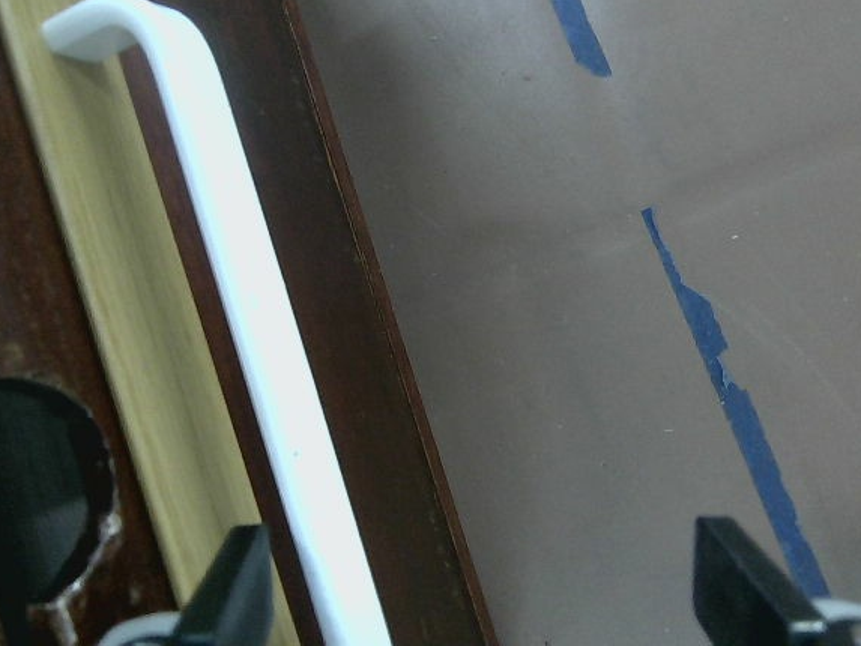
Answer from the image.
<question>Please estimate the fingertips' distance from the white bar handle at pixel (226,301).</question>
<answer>Looks like 3 inches.</answer>
